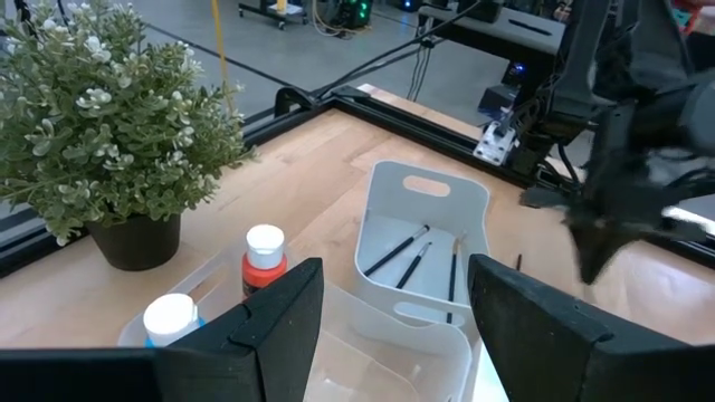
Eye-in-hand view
Find the depth of the white cap at (264, 236).
26.6 centimeters
How much does the wrist need to advance for the fingertips to be even with the potted plant at (120, 137)?
12.4 centimeters
By how much, and which way, is the potted plant at (120, 137) off to the side of the gripper?
left by 15.9 centimeters
